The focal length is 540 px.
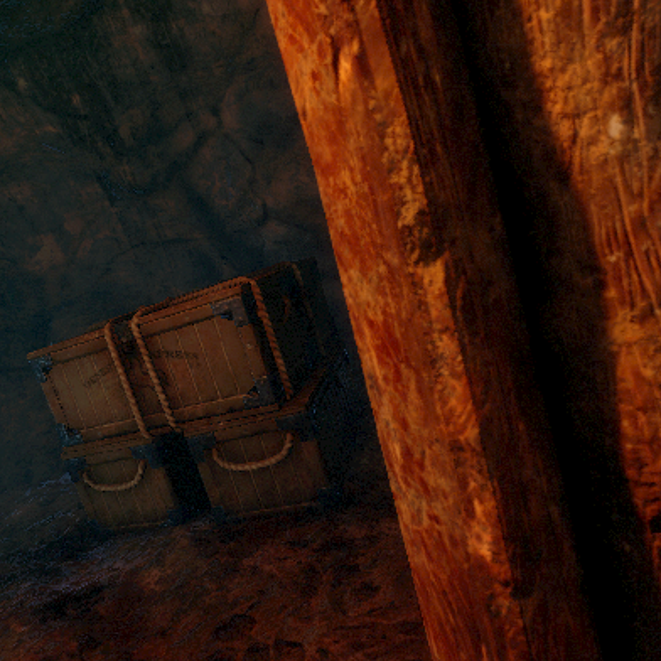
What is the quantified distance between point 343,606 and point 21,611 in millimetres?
2218

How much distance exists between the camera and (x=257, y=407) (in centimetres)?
374

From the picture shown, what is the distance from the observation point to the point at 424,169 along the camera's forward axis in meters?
0.63

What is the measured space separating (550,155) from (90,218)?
8274 mm

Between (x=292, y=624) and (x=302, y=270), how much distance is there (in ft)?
10.3

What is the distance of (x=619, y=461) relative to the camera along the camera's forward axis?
742mm

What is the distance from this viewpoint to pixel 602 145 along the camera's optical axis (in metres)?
0.67

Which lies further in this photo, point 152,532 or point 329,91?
point 152,532

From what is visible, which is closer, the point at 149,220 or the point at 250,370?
the point at 250,370

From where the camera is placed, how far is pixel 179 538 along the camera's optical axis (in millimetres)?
3883

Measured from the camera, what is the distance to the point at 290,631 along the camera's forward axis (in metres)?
2.68

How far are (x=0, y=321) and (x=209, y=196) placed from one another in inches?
152

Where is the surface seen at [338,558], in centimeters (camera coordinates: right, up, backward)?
(3, -138, -322)

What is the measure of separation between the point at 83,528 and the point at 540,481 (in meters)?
5.10

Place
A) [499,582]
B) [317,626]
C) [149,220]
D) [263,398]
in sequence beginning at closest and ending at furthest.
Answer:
[499,582] → [317,626] → [263,398] → [149,220]

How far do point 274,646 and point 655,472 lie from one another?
7.96ft

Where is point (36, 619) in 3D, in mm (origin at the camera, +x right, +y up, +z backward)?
(-1887, -1856, -3143)

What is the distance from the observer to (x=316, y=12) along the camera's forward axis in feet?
2.16

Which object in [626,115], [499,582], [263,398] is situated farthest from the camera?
[263,398]

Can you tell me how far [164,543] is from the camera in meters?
3.86

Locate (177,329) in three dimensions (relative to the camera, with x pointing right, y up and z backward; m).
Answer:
(-1.12, 0.00, -3.77)

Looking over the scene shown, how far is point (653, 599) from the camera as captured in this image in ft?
2.59

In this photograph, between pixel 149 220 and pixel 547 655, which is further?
pixel 149 220
